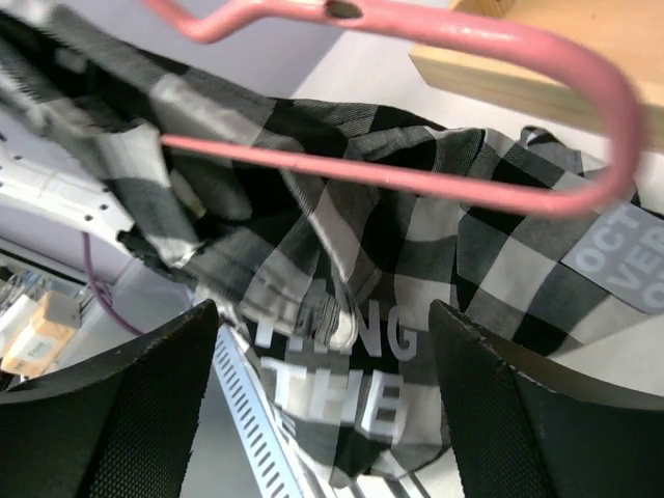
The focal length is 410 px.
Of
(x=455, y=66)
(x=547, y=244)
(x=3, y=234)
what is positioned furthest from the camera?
(x=3, y=234)

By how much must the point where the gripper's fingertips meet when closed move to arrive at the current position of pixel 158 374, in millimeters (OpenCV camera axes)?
(-38, 9, -52)

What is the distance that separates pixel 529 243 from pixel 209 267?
211 millimetres

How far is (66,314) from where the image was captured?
0.799 m

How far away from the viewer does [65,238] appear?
70.1 centimetres

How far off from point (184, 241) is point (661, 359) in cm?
28.4

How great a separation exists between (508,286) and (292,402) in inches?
6.48

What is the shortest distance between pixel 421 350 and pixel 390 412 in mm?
42

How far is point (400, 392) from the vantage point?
0.808ft

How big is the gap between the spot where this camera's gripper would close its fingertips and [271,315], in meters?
0.075

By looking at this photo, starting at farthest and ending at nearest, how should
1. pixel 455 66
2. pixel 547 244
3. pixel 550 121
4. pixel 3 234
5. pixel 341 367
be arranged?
pixel 3 234 → pixel 455 66 → pixel 550 121 → pixel 547 244 → pixel 341 367

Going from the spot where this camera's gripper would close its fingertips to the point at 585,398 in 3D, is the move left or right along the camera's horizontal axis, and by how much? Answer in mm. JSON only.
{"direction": "right", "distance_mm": 46}

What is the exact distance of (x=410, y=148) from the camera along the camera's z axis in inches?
8.49

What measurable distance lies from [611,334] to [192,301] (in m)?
0.507

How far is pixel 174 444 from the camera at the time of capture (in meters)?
0.108

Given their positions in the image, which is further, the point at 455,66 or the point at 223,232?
the point at 455,66

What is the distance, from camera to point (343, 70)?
0.627 metres

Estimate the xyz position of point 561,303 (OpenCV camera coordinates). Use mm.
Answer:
(156, 35, 274)

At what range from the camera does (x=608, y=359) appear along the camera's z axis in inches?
10.13

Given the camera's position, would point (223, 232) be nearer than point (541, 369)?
No

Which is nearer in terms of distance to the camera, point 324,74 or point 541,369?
point 541,369

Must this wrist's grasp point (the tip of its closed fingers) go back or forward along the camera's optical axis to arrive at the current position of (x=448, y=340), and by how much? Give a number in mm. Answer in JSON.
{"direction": "back", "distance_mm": 21}

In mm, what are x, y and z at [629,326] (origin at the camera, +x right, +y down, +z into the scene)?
(192, 48, 259)

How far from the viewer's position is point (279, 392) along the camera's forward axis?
246 mm

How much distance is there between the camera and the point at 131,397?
8.4 cm

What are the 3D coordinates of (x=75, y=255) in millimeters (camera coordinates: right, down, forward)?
(-460, 6, 723)

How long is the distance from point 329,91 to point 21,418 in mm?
632
